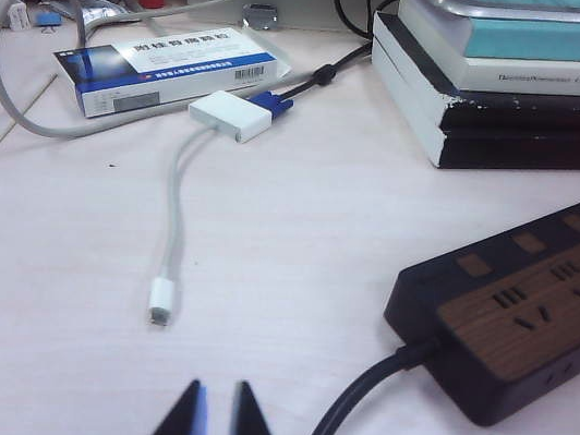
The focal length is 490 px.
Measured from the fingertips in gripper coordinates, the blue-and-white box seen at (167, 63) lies 3.5 inches to the left, 1.7 inches down and 15.4 inches forward.
